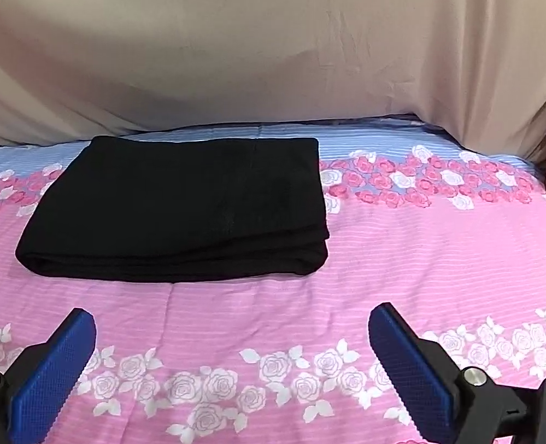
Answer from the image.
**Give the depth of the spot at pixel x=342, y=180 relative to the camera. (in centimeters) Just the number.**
42.2

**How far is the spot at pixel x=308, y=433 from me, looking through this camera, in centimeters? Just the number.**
17.9

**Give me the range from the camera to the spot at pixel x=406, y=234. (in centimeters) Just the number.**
34.5

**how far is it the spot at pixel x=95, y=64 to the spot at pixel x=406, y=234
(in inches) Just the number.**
17.4

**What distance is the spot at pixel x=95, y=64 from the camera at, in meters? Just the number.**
0.375

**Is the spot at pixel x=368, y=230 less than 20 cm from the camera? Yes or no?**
no

